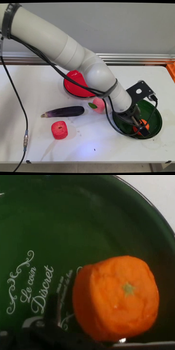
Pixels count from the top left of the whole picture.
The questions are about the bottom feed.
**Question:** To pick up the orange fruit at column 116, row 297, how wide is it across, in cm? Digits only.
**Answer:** 6.5

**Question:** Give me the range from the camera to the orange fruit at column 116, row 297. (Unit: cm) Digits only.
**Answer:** 18.9

